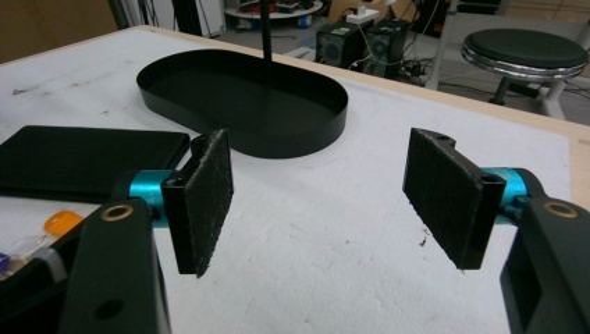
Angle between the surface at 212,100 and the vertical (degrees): 89 deg
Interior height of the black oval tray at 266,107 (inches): 1.1 in
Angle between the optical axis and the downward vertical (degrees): 50 deg
